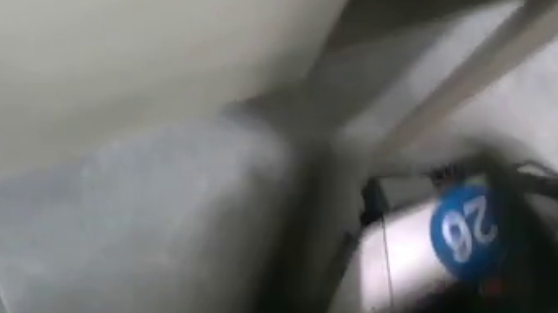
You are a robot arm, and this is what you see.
(1) Give the depth of pixel (376,274) relative to the camera. Tell me briefly.
Solution: About 50.3 cm from the camera.
(2) Give the depth of pixel (98,67) relative to the camera. Tell me briefly.
Solution: About 43.1 cm from the camera.
(3) Give the depth of pixel (318,113) relative to the camera. Tell me briefly.
Solution: About 77.8 cm from the camera.
